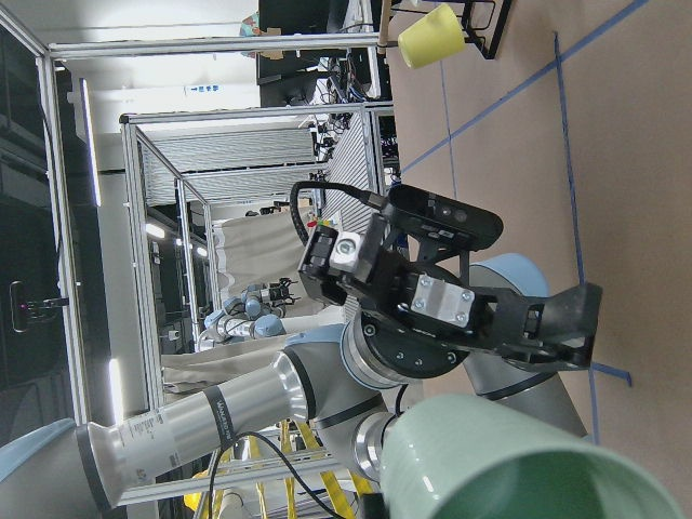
Between point (79, 378) and point (478, 431), which is further from where the shot was taken?
=> Point (79, 378) is the farther one.
How much further away from here is point (654, 83) than point (391, 478), in cm?
=> Close to 32.2 cm.
Find the distance between point (478, 431) and point (384, 381). (in cm)
=> Around 28.6 cm, point to point.
